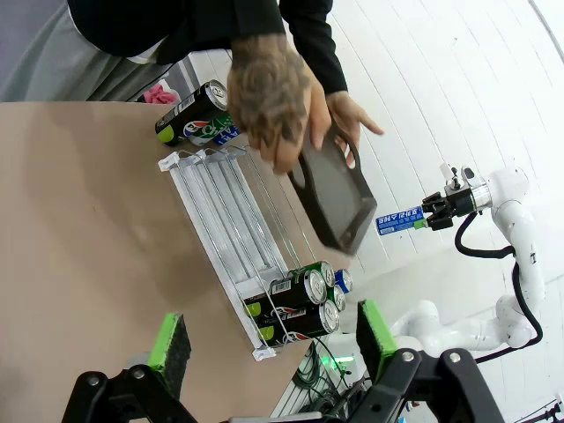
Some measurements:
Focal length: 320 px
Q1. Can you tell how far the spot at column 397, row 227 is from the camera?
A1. It's roughly 0.810 m from the lens.

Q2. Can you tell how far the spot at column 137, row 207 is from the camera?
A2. It's roughly 0.426 m from the lens.

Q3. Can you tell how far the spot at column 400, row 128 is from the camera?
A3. It's roughly 1.878 m from the lens.

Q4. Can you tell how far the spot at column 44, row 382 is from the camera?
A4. It's roughly 0.223 m from the lens.

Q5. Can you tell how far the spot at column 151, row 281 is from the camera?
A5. It's roughly 0.402 m from the lens.

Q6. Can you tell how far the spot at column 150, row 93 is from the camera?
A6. It's roughly 1.625 m from the lens.

